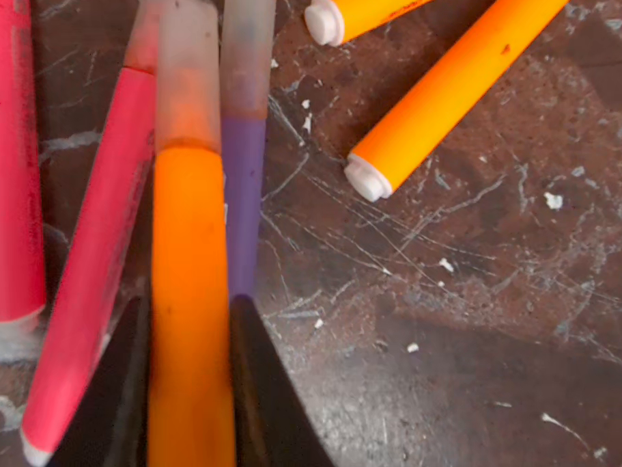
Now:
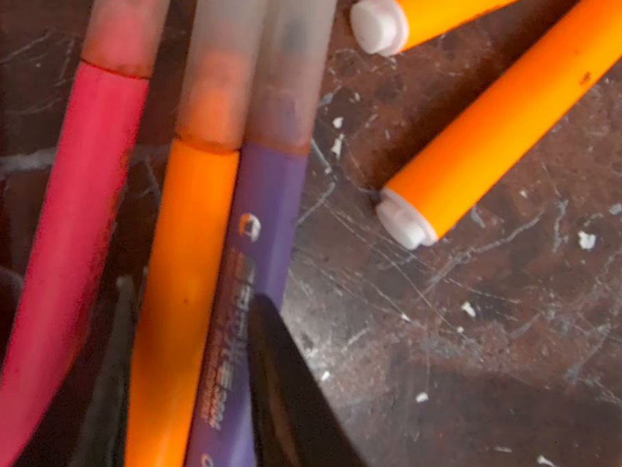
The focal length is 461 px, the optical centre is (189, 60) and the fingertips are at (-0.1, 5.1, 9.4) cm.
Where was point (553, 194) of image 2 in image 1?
[512, 158]
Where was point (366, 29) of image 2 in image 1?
[315, 27]
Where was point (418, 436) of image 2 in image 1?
[413, 386]
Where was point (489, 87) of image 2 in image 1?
[432, 68]
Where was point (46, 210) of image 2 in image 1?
[90, 182]
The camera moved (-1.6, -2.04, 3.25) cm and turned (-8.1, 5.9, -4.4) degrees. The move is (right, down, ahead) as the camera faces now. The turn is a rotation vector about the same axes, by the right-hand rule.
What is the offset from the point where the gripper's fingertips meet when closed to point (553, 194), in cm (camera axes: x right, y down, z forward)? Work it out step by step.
Match in image 1: (512, 158)
Lens distortion: small
With the camera's turn undone = (512, 158) rotated by (8.1, -5.9, 4.4) degrees = (435, 108)
Disparity in x = 435 - 553 = -118 px
Pixels from centre = 435 - 189 = 246 px
Depth = (focal length * move right - pixels from centre * move ahead) / disparity = (461 * (-1.6) - 246 * 3.25) / (-118) = (-737.6 - 799.5) / (-118) = -1537.1 / (-118) = 13.0 cm
Right of the camera: about 10.3 cm
Down from the camera: about 3.6 cm
Offset = (right, down, depth) - fingertips = (10.3, 3.6, 13.0) - (-0.1, 5.1, 9.4) = (10.4, -1.5, 3.6) cm
Between the fingers? no
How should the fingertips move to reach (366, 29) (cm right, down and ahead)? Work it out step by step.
Match in image 1: (315, 27)
Lens distortion: small
With the camera's turn undone = (315, 27) rotated by (8.1, -5.9, 4.4) degrees = (272, -30)
Disparity in x = 272 - 366 = -94 px
Pixels from centre = 272 - 189 = 83 px
Depth = (focal length * move right - pixels from centre * move ahead) / disparity = (461 * (-1.6) - 83 * 3.25) / (-94) = (-737.6 - 269.75) / (-94) = -1007.35 / (-94) = 10.7 cm
Right of the camera = (x - centre x) * depth / focal length = (366 - 189) * 10.7 / 461 = 4.1 cm
Down from the camera = (y - centre y) * depth / focal length = (29 - 60) * 10.7 / 461 = -0.7 cm
Offset = (right, down, depth) - fingertips = (4.1, -0.7, 10.7) - (-0.1, 5.1, 9.4) = (4.2, -5.8, 1.3) cm
Between the fingers? no
